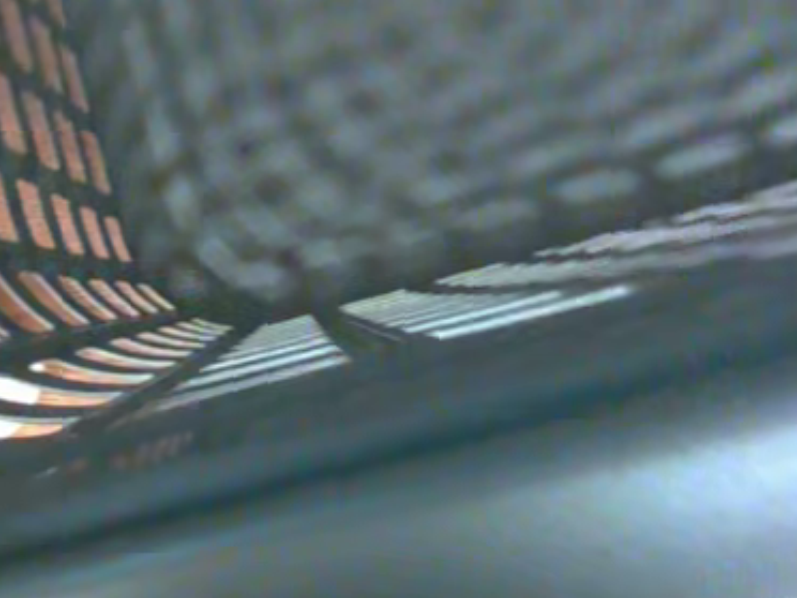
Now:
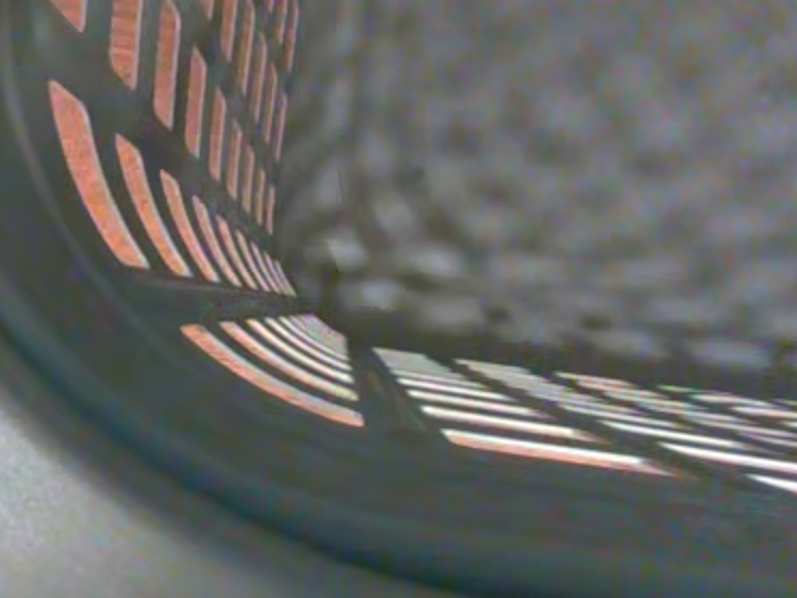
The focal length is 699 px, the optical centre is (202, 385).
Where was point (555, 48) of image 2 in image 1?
out of view
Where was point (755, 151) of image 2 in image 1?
out of view
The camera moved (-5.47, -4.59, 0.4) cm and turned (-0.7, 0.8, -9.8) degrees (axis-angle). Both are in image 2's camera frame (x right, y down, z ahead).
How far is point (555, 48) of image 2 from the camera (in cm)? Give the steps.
Same point in image 1: out of view, so can't triangulate
Depth by eye ≈ 27.5 cm
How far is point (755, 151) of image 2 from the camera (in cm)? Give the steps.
Same point in image 1: out of view, so can't triangulate
Depth by eye ≈ 26.5 cm
